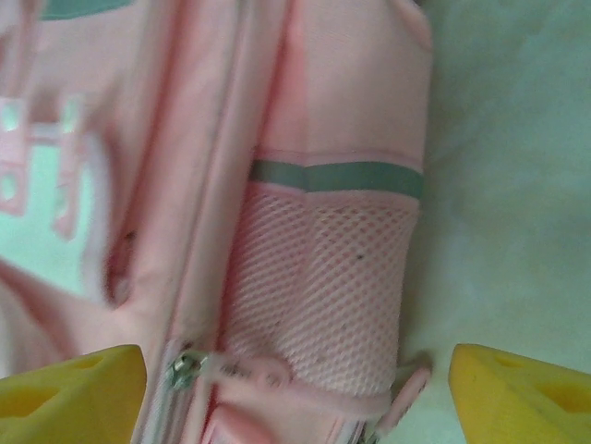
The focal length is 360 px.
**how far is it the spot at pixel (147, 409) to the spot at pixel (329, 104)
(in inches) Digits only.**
5.1

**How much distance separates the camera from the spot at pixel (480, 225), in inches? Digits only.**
5.4

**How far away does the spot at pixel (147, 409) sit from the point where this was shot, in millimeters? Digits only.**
135

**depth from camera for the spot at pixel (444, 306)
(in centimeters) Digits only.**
14.2

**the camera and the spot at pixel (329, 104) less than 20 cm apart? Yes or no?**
Yes

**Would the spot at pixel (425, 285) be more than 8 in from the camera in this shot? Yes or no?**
No

